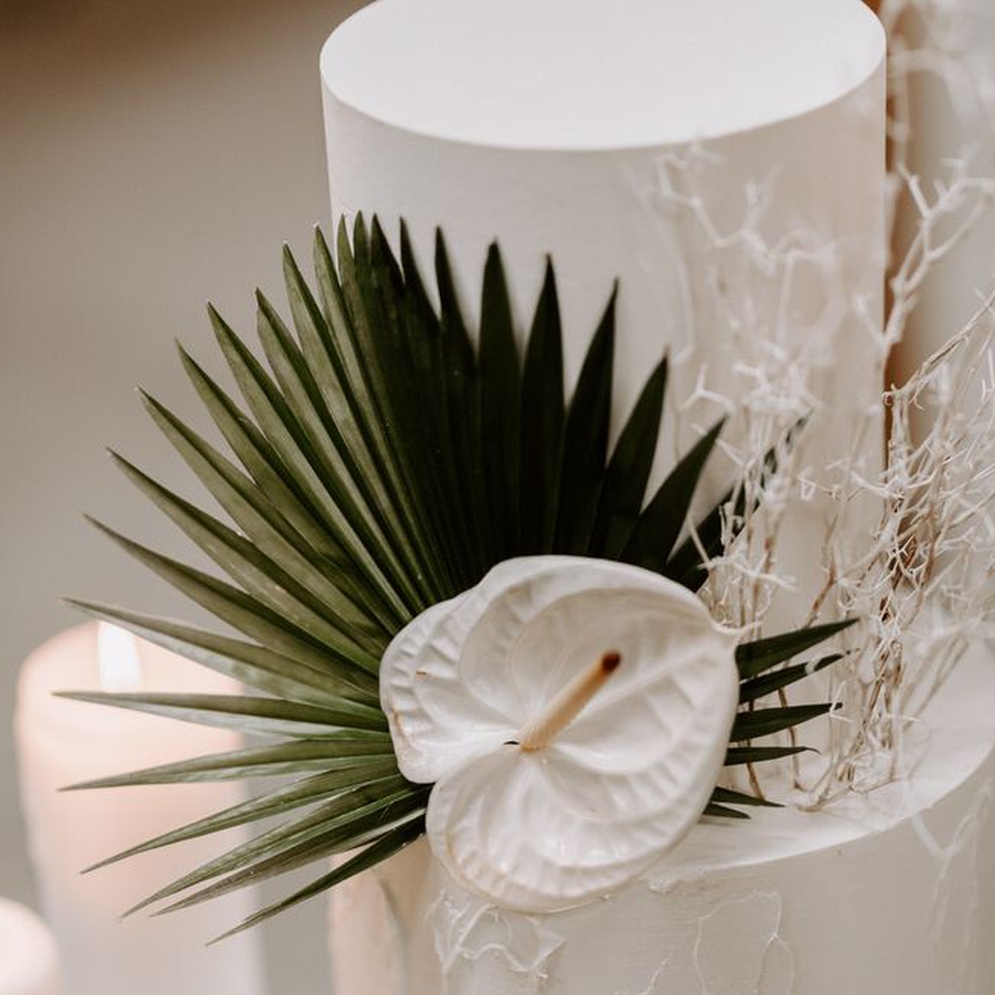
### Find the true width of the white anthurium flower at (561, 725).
about 92mm

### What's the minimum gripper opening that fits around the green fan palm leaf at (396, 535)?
about 198mm

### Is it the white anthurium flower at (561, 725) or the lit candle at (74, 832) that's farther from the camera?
the lit candle

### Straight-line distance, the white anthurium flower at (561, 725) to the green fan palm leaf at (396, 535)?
about 76mm

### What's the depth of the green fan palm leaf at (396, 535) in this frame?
about 718mm

